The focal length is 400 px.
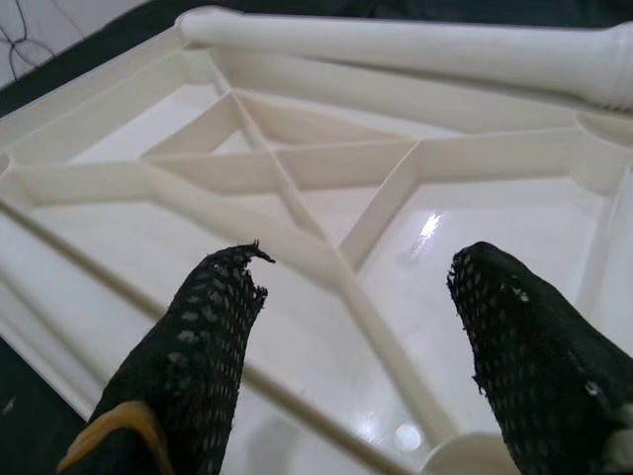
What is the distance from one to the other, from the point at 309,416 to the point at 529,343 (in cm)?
8.0

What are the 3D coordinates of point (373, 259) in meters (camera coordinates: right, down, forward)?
(0.025, 0.013, 0.172)

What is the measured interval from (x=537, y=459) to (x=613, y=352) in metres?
0.02

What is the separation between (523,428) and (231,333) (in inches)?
2.11

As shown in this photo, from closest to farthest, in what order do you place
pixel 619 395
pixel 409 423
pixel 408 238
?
pixel 619 395, pixel 409 423, pixel 408 238

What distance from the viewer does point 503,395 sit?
2.85 inches

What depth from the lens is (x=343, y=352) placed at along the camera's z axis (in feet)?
0.47

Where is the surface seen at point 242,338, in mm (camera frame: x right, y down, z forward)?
(-15, 23, 83)

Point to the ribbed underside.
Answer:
(296, 164)

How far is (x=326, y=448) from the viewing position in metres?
0.12

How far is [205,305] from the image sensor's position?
0.07 meters

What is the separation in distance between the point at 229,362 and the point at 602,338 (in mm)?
63

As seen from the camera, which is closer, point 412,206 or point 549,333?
point 549,333

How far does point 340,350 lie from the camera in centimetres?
14.3

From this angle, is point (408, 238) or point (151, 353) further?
point (408, 238)

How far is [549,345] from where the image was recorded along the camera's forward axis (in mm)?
63

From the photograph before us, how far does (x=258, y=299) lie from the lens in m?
0.10

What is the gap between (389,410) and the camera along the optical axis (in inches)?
4.90
